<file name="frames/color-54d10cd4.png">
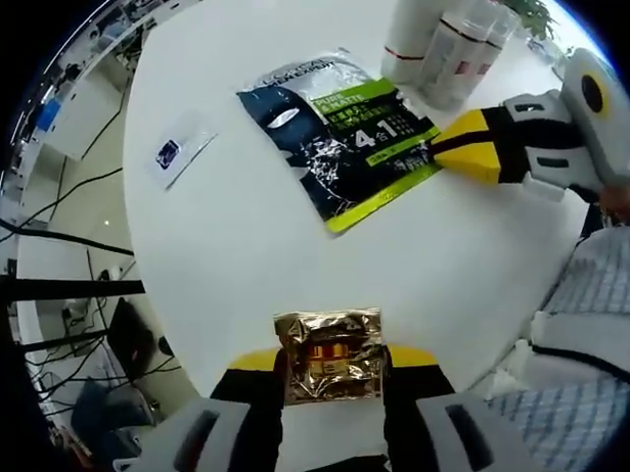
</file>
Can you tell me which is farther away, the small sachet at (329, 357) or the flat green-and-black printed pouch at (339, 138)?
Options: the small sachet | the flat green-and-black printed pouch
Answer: the flat green-and-black printed pouch
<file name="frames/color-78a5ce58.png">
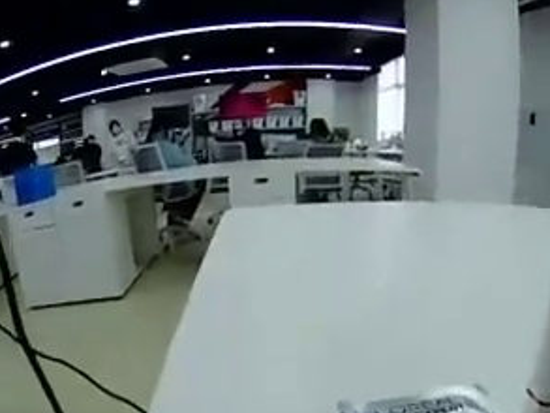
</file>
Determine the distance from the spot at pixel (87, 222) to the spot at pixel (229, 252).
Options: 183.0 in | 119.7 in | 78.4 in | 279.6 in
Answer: 78.4 in
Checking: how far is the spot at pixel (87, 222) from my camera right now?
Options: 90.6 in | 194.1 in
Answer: 90.6 in
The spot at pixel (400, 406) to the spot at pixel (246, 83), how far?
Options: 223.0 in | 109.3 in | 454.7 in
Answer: 223.0 in
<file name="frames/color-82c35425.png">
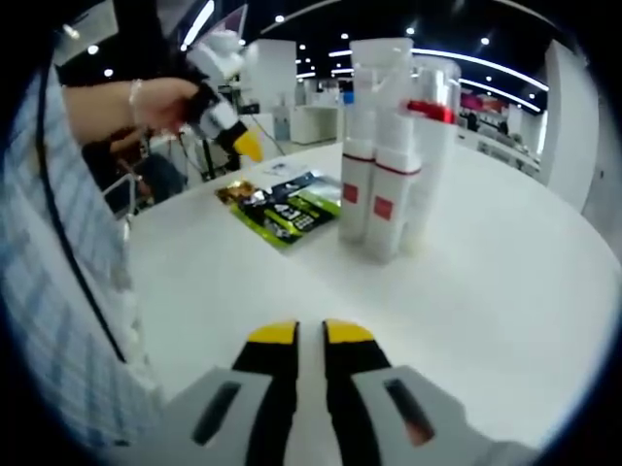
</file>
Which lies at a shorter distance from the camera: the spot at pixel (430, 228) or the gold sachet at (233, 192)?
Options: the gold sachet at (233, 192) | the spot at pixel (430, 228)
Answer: the spot at pixel (430, 228)
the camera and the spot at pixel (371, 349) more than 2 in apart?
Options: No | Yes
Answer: Yes
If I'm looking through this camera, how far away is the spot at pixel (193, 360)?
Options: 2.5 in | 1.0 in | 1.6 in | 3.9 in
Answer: 3.9 in
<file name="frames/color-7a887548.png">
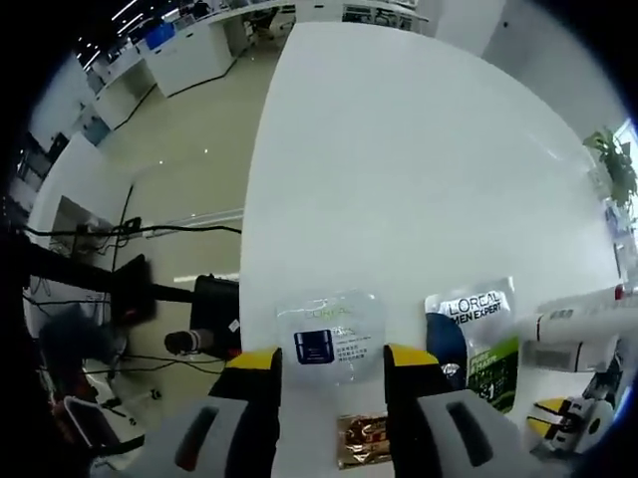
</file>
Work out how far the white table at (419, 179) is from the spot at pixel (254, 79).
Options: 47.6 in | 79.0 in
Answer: 79.0 in
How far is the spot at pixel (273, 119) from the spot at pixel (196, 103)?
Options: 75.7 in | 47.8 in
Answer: 75.7 in
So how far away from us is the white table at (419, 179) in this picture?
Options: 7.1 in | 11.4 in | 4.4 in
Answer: 7.1 in
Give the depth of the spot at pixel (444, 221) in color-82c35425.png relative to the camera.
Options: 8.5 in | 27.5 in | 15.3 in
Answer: 8.5 in
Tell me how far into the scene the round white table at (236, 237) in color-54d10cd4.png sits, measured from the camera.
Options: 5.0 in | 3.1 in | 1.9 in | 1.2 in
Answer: 5.0 in
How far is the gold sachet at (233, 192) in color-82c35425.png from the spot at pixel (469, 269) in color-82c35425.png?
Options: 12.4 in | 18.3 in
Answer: 12.4 in
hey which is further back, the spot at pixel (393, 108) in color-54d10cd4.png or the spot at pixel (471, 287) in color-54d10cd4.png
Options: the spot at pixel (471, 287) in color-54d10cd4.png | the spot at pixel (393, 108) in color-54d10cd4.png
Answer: the spot at pixel (393, 108) in color-54d10cd4.png
